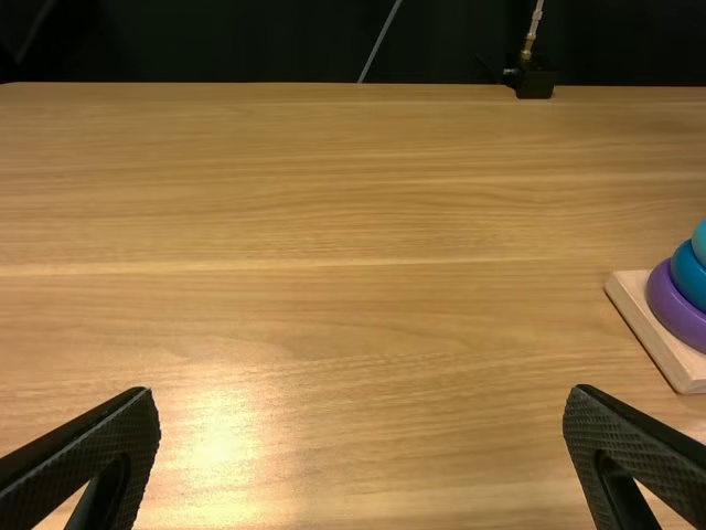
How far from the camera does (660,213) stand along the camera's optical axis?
371 millimetres

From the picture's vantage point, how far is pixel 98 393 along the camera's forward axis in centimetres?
23.0

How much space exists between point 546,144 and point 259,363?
1.257ft

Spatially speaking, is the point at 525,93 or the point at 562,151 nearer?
the point at 562,151

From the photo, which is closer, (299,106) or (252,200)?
(252,200)

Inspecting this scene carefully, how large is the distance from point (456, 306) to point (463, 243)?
68mm

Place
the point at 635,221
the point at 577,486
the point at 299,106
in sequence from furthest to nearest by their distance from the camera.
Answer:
the point at 299,106 → the point at 635,221 → the point at 577,486

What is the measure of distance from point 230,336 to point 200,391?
3.9 cm

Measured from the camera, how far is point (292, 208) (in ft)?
1.182

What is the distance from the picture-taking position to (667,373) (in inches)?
9.45

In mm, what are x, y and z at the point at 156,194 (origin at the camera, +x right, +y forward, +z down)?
(-172, 369, -59)

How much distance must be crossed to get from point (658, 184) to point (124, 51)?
0.655m

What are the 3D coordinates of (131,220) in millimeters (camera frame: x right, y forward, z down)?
(-179, 342, -34)

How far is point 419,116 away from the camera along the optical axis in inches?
19.79

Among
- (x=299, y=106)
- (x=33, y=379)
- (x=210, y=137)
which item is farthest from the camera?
(x=299, y=106)

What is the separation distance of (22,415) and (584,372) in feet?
1.001

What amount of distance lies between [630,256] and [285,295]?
0.261 meters

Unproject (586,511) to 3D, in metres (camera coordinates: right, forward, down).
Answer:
(0.104, 0.193, 0.113)

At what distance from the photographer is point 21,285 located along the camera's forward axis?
0.939 ft

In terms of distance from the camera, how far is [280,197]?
14.65 inches

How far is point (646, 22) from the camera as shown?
1.904ft

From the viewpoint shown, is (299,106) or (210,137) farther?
(299,106)

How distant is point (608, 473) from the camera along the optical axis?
0.225ft
